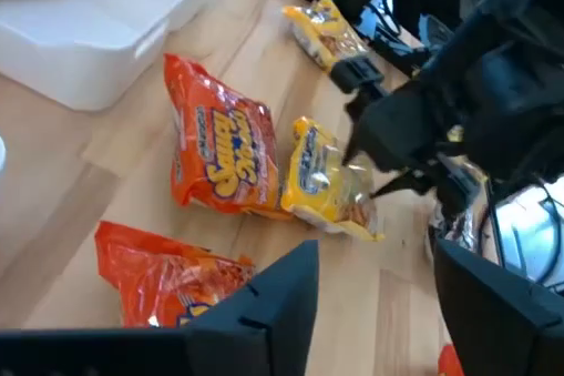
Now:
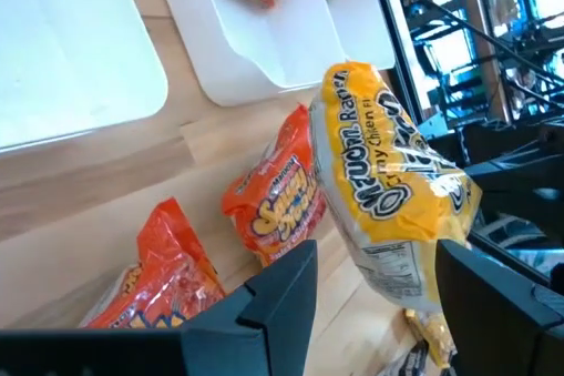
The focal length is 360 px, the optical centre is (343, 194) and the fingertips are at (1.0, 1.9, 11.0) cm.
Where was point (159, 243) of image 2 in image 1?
[123, 264]
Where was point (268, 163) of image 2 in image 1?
[182, 134]
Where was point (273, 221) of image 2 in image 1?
[230, 176]
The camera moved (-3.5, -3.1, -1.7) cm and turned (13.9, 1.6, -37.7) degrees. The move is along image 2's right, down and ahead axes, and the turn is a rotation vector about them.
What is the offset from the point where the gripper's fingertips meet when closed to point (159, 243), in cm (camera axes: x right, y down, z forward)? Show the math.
Match in image 1: (123, 264)
Lens distortion: small
With the camera's turn undone = (123, 264) rotated by (-13.9, -1.6, 37.7) degrees = (79, 191)
Disparity in x = 79 - 159 = -80 px
Pixels from centre = 79 - 343 = -264 px
Depth = (focal length * move right - pixels from centre * move ahead) / disparity = (360 * (-3.5) - (-264) * (-1.7)) / (-80) = (-1260 - 448.8) / (-80) = -1708.8 / (-80) = 21.4 cm
Right of the camera ~ -11.1 cm
Down from the camera ~ 3.0 cm
Offset = (right, down, depth) - fingertips = (-11.1, 3.0, 21.4) - (1.0, 1.9, 11.0) = (-12.1, 1.1, 10.4) cm
Is that point where the fingertips would close? no
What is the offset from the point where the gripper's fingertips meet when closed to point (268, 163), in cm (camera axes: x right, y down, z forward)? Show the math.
Match in image 1: (182, 134)
Lens distortion: small
With the camera's turn undone = (182, 134) rotated by (-13.9, -1.6, 37.7) degrees = (219, 129)
Disparity in x = 219 - 268 = -49 px
Pixels from centre = 219 - 343 = -124 px
Depth = (focal length * move right - pixels from centre * move ahead) / disparity = (360 * (-3.5) - (-124) * (-1.7)) / (-49) = (-1260 - 210.8) / (-49) = -1470.8 / (-49) = 30.0 cm
Right of the camera = (x - centre x) * depth / focal length = (268 - 343) * 30.0 / 360 = -6.2 cm
Down from the camera = (y - centre y) * depth / focal length = (163 - 194) * 30.0 / 360 = -2.6 cm
Offset = (right, down, depth) - fingertips = (-6.2, -2.6, 30.0) - (1.0, 1.9, 11.0) = (-7.2, -4.5, 19.0) cm
Is that point where the fingertips would close? no
